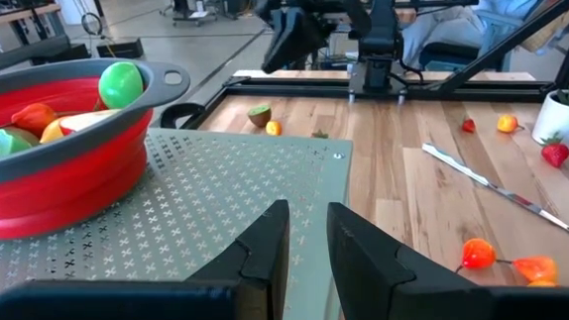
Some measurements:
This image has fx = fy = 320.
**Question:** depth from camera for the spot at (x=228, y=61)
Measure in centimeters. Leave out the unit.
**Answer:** 384.8

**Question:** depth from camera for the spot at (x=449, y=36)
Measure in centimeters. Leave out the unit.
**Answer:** 179.0

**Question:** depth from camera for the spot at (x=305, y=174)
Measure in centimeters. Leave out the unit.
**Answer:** 26.6

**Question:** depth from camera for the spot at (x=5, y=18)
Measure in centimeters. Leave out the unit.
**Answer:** 298.2

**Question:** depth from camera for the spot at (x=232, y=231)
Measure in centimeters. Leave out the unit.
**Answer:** 21.8

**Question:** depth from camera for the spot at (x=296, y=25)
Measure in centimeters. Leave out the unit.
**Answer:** 37.0

